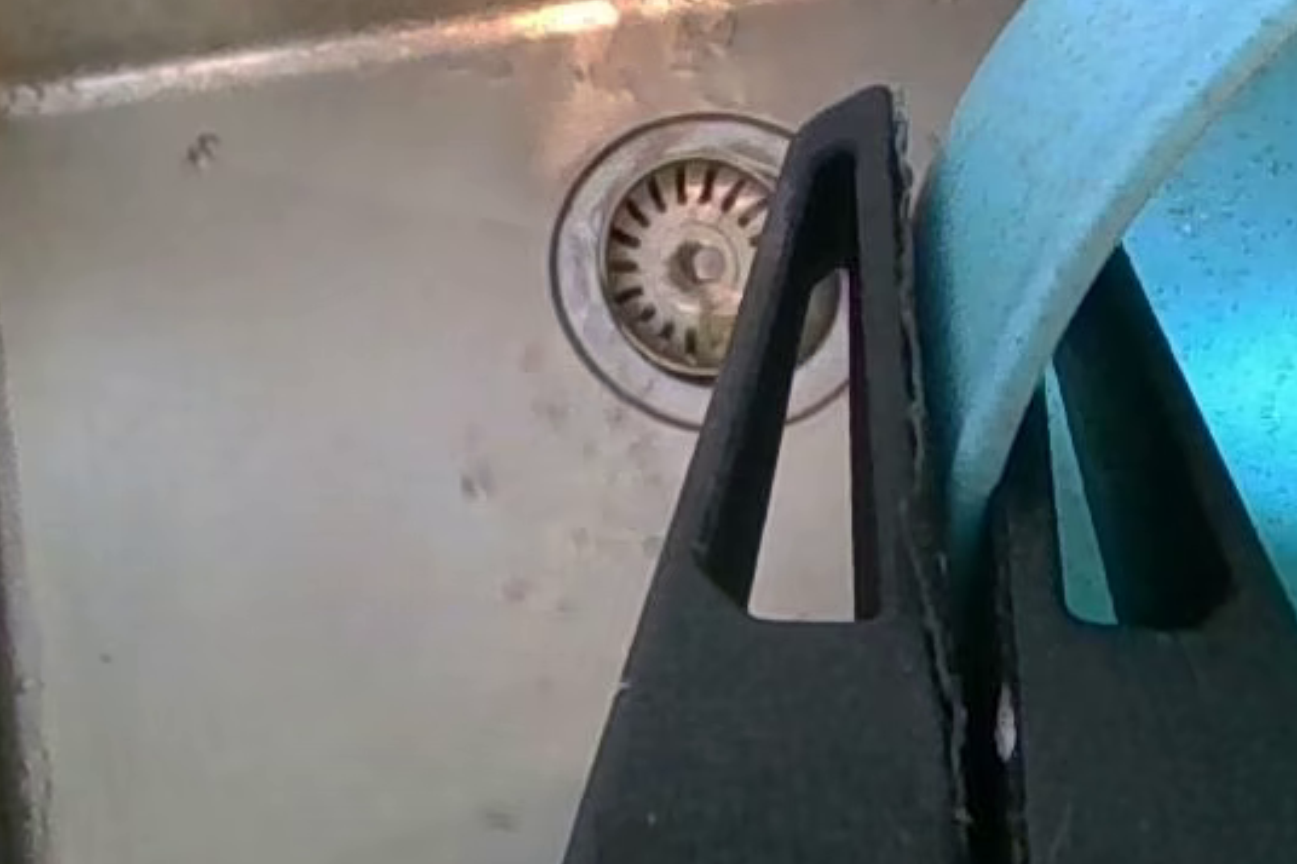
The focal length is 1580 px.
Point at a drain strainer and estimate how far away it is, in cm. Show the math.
Position in the image: (666, 206)
Endpoints: (611, 386), (694, 118)
Size in pixels = √((694 - 611)² + (386 - 118)²) = 281 px
True size ≈ 9.2 cm
Distance from the camera = focal length × true size / size in pixels = 1580 × 9.2 / 281 = 51.7 cm
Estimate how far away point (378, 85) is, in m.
0.496
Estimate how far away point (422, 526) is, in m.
0.460
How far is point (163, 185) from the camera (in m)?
0.473
